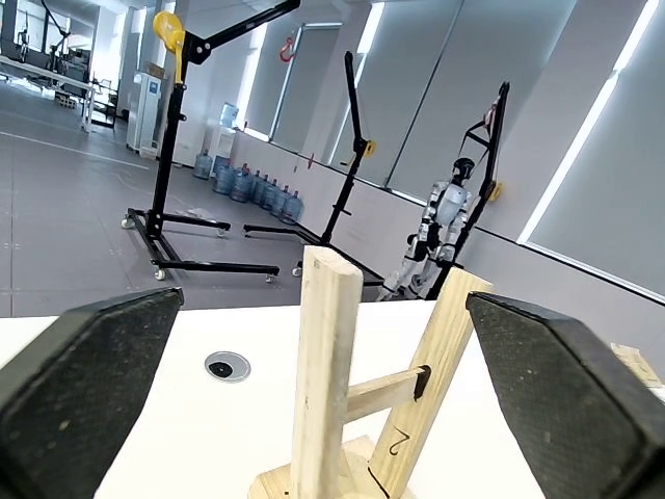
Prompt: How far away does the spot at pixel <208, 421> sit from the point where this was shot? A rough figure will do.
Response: 32 cm

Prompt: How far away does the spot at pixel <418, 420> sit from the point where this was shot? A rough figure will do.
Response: 24 cm

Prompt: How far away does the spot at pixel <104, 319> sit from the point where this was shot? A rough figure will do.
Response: 7 cm

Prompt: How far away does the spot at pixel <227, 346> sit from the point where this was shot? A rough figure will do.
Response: 44 cm

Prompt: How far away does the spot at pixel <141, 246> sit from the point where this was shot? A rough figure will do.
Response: 222 cm

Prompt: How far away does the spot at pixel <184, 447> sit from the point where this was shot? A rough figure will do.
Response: 29 cm

